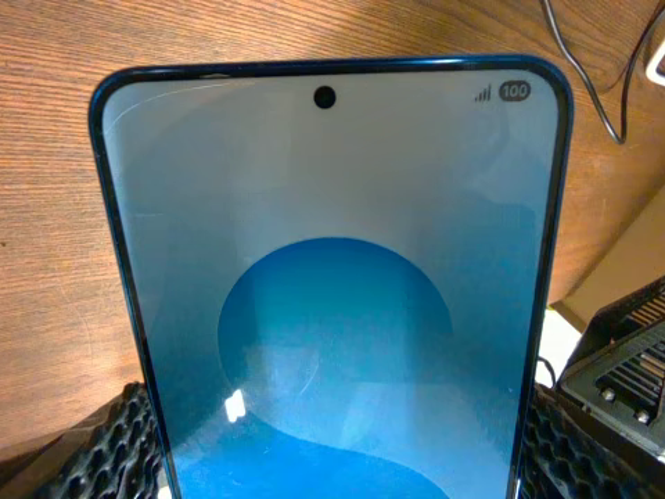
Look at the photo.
Prompt: Estimate the camera's range to the point at (x=67, y=247). (in cm) Tell me briefly.
Response: The distance between the lens and the point at (x=67, y=247) is 21.6 centimeters.

Prompt: Estimate the camera's range to the point at (x=439, y=369). (in cm) Tell me briefly.
Response: The distance between the lens and the point at (x=439, y=369) is 8.6 centimeters.

Prompt: Estimate the camera's range to the point at (x=76, y=228). (in cm) Tell me briefly.
Response: The distance between the lens and the point at (x=76, y=228) is 21.2 centimeters.

